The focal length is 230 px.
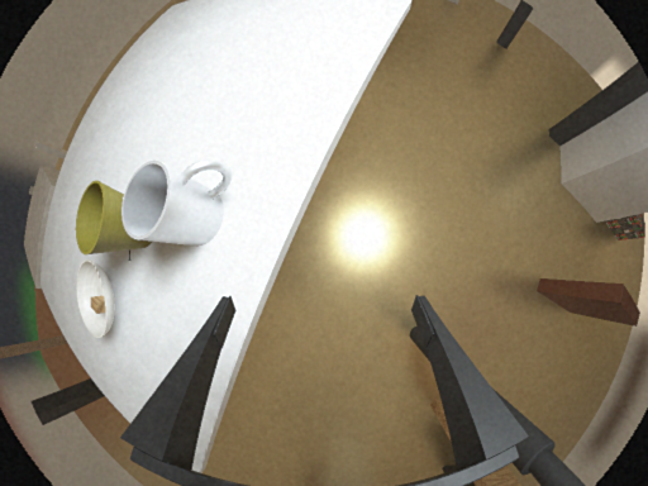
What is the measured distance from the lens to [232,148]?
0.766 ft

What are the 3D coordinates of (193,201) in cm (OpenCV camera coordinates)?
(-11.4, -3.6, 17.2)

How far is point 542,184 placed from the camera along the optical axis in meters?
1.039

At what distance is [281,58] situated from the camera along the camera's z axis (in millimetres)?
240

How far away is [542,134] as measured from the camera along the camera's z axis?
1.053 metres

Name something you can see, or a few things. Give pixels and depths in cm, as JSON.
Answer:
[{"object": "cup", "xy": [109, 225], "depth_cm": 15.3}, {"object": "mug", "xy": [182, 206], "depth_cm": 15.9}, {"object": "block", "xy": [98, 304], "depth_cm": 21.1}]

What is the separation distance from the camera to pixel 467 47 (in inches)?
45.49

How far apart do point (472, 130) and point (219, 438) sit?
279.7 centimetres

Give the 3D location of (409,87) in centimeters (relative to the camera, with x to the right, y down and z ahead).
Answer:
(56.1, -101.8, 116.8)

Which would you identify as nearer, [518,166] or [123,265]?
[123,265]

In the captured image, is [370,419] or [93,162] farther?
[370,419]

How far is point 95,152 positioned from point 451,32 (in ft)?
8.392

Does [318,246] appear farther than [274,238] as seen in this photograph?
Yes

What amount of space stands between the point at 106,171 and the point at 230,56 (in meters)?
0.297

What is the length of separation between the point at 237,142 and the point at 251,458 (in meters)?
1.987

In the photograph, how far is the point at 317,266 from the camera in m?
1.142

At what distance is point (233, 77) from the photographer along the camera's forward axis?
0.801 ft

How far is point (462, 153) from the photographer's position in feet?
3.645
